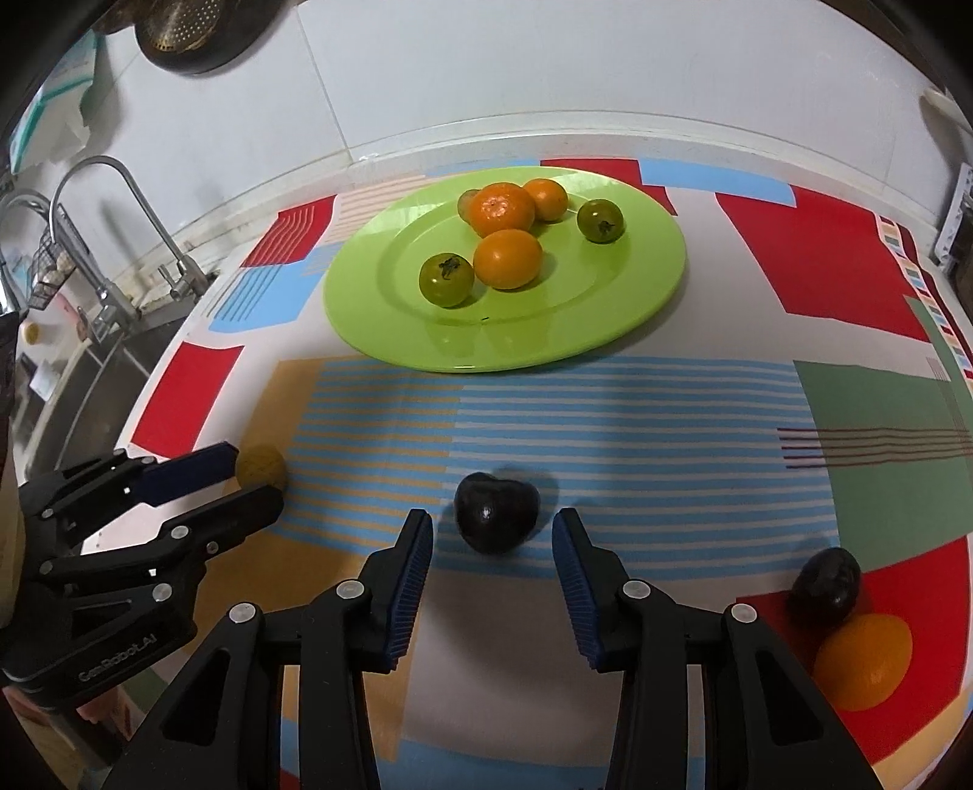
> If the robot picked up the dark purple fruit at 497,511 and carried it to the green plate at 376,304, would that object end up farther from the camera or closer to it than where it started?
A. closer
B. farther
B
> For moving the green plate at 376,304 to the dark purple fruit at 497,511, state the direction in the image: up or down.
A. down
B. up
A
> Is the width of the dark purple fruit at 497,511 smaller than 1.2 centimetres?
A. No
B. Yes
A
